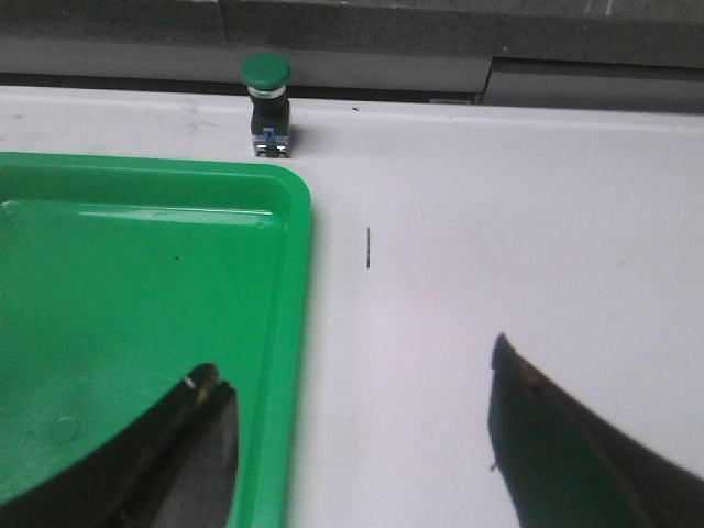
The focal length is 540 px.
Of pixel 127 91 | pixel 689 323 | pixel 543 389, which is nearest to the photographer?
pixel 543 389

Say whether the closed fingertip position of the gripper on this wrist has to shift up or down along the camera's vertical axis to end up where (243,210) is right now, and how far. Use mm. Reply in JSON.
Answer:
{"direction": "up", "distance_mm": 63}

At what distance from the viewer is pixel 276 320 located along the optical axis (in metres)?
0.327

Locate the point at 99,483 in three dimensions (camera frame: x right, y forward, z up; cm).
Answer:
(-3.2, 7.0, -3.0)

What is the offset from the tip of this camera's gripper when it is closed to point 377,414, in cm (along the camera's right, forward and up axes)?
(1.4, 20.7, -6.5)

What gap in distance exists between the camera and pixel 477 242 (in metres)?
0.404

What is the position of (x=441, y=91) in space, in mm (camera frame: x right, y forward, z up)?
(85, 498, 146)

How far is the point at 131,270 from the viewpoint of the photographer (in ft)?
1.235

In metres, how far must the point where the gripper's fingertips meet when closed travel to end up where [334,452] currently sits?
0.210

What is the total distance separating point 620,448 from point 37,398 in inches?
13.19

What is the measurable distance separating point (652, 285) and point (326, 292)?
23.1 cm

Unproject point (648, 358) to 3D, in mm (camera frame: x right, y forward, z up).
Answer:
(193, 353, -69)

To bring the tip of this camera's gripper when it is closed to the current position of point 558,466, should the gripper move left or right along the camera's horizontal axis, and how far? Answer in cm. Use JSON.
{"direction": "right", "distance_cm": 2.8}

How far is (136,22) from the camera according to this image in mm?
428

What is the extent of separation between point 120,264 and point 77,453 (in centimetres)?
12.8

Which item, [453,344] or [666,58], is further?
[666,58]

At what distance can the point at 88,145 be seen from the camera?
44.8 cm

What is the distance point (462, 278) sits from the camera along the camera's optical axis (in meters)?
0.385

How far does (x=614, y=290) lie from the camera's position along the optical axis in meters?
0.382

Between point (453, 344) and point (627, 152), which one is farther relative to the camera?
point (627, 152)

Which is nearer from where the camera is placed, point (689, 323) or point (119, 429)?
point (119, 429)

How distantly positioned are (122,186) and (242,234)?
0.094m

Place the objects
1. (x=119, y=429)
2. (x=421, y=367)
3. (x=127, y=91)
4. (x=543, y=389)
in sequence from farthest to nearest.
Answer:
(x=127, y=91), (x=421, y=367), (x=119, y=429), (x=543, y=389)

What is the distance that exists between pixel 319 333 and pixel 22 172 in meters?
0.246

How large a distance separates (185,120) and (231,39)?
8.0 cm

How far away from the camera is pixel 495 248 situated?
1.317 ft

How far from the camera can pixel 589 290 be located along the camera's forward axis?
0.382m
